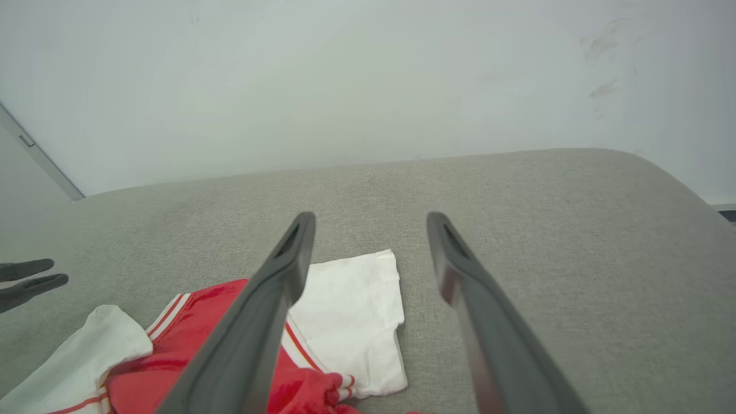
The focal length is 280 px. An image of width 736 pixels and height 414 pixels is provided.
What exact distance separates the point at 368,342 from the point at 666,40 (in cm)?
68.4

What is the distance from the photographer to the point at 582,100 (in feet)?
1.71

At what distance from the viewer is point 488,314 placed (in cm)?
6.8

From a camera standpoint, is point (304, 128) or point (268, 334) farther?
point (304, 128)

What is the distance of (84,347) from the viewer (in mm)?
259

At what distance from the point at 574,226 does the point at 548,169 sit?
119 millimetres

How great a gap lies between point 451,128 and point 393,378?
0.51 metres

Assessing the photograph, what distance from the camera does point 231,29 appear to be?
51.9 cm

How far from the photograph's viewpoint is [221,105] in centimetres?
61.2

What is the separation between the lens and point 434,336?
21.9 centimetres

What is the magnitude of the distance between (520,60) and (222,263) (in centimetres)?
57.8

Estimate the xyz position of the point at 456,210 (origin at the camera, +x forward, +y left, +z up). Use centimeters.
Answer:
(32.7, -10.5, -0.7)

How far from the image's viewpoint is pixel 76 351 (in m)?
0.26

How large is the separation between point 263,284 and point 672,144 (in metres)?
0.83

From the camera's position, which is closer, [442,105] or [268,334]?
[268,334]

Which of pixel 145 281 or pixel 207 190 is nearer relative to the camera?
pixel 145 281

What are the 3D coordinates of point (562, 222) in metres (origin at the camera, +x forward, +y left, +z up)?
(0.290, -0.205, -0.020)

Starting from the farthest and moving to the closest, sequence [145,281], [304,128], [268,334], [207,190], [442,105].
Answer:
[304,128] → [442,105] → [207,190] → [145,281] → [268,334]

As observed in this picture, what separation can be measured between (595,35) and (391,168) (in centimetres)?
42.0

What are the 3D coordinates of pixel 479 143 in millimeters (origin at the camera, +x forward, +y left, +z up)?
(600, -242, 130)

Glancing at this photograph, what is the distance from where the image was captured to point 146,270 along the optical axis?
32.9 cm

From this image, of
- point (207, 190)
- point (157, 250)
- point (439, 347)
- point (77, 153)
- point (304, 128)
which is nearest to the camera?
point (439, 347)

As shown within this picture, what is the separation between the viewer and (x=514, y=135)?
22.85 inches
